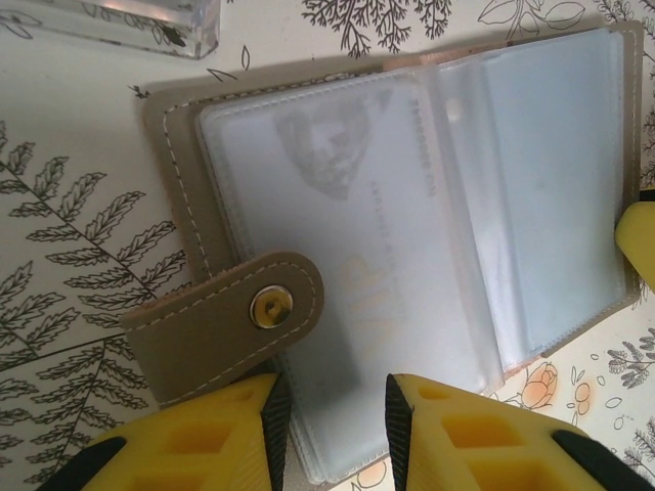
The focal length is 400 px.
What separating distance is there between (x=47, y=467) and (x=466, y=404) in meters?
0.084

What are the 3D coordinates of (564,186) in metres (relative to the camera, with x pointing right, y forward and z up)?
(0.076, 0.129, 0.019)

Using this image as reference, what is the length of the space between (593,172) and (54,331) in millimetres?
161

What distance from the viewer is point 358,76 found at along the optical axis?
0.095 meters

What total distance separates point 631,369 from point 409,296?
131mm

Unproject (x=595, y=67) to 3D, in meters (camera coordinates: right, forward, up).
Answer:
(0.088, 0.132, 0.060)

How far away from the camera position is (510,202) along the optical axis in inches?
4.66

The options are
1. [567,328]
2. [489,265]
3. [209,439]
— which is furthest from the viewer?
[567,328]

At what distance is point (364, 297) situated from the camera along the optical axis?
100 millimetres

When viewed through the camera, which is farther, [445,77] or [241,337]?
[445,77]

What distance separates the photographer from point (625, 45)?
144 millimetres

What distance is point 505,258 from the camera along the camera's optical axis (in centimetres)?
12.0

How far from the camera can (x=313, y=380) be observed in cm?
9.7

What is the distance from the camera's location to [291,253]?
0.271 feet

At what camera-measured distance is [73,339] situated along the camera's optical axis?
8.0 cm

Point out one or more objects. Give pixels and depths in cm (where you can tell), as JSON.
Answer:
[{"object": "pale grey card", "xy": [339, 216], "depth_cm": 9.4}, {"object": "clear stand", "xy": [133, 21]}]

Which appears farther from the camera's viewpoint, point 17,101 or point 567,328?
point 567,328

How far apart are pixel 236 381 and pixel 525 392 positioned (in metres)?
0.107
